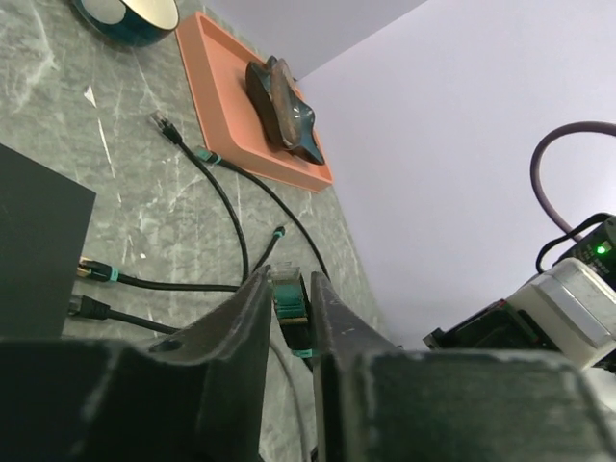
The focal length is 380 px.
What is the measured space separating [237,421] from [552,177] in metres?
0.840

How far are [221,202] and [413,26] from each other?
2.185 ft

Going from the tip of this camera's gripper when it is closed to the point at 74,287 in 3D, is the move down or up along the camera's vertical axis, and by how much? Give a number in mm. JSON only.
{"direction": "down", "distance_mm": 22}

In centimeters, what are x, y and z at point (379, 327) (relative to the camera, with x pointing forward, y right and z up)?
(81.1, 15.7, -20.3)

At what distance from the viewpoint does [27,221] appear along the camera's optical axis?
0.782 feet

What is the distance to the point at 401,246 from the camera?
863mm

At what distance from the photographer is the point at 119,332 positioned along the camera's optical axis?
0.292m

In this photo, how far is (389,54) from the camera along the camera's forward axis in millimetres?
871

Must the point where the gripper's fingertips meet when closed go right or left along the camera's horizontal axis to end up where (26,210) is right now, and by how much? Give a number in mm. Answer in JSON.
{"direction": "left", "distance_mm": 175}

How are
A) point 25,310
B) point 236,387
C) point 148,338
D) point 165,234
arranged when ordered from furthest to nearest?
1. point 165,234
2. point 148,338
3. point 25,310
4. point 236,387

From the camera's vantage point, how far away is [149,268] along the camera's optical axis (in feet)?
1.115

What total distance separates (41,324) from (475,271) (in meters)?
0.773

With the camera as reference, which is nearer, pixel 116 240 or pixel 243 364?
pixel 243 364

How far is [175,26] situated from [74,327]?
331 millimetres

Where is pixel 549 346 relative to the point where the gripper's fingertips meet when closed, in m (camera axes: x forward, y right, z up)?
(0.082, 0.156, -0.053)

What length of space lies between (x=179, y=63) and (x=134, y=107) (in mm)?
147

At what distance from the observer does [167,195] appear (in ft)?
1.297

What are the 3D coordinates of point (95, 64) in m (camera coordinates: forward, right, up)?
(0.374, -0.212, 0.169)

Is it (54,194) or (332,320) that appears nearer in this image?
(332,320)

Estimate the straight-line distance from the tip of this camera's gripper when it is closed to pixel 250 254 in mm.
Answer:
347

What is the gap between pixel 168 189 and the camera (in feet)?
1.315

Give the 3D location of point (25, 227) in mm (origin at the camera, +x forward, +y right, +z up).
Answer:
(236, -178, 4)

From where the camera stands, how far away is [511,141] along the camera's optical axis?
2.502 feet

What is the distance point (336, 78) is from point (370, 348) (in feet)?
3.118

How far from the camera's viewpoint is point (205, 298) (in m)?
0.387

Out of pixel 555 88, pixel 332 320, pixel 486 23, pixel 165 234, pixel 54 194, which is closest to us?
pixel 332 320

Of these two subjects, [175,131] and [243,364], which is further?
[175,131]
